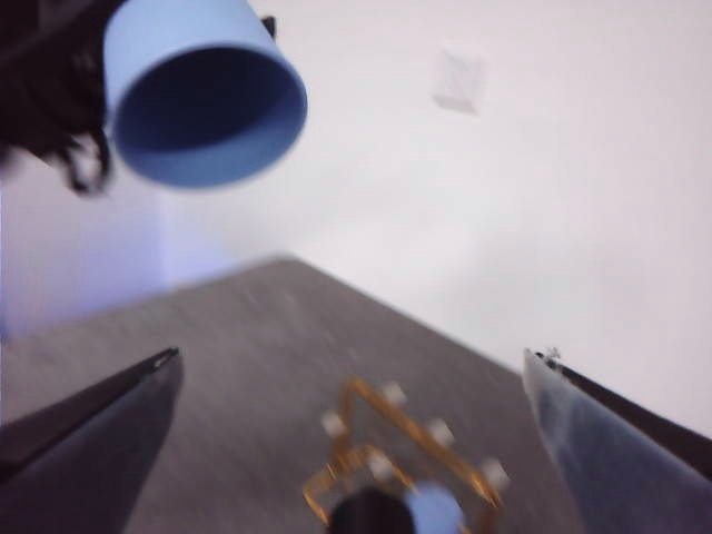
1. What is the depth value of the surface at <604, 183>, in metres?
0.761
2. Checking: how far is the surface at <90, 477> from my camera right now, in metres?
0.091
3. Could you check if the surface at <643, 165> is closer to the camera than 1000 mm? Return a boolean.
true
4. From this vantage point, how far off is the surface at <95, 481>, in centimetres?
9.2
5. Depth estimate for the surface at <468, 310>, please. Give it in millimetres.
992
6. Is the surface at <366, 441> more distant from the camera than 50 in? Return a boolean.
false
